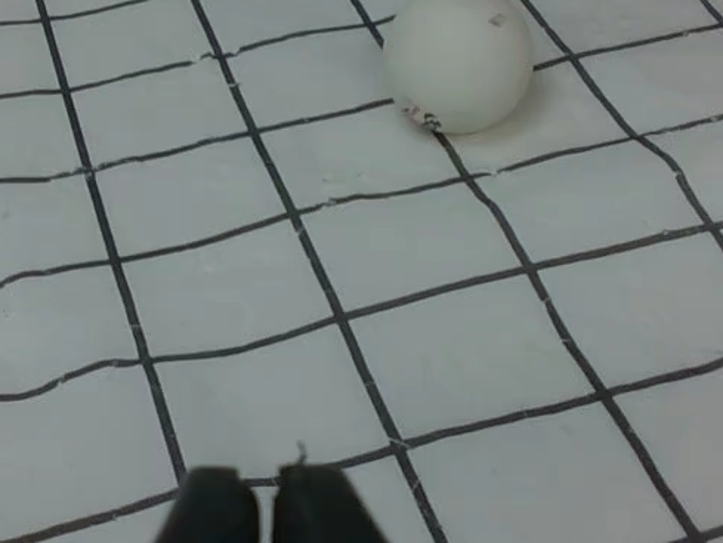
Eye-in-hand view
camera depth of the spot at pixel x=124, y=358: 319 mm
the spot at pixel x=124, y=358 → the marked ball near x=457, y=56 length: 120 mm
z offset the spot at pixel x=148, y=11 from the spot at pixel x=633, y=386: 115 mm
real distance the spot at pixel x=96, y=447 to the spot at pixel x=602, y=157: 160 mm
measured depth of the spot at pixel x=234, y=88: 398 mm
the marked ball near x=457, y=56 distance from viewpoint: 358 mm
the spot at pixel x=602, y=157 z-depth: 370 mm
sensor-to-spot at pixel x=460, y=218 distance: 353 mm
